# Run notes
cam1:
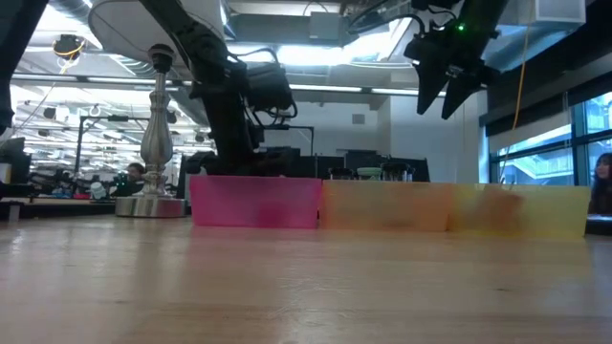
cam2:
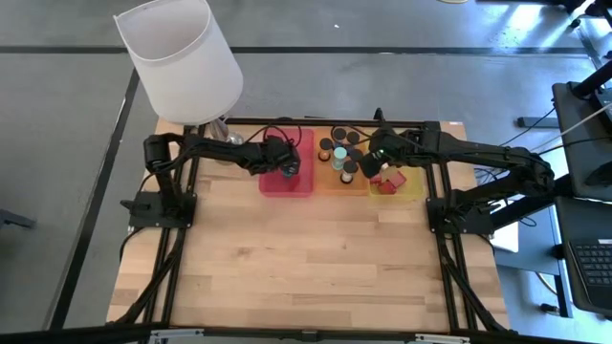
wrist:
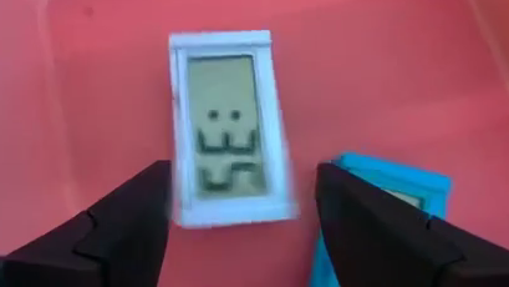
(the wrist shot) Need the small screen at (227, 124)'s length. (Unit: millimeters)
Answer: 44 millimeters
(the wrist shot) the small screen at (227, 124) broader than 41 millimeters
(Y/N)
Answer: N
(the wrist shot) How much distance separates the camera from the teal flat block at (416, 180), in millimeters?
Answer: 123 millimeters
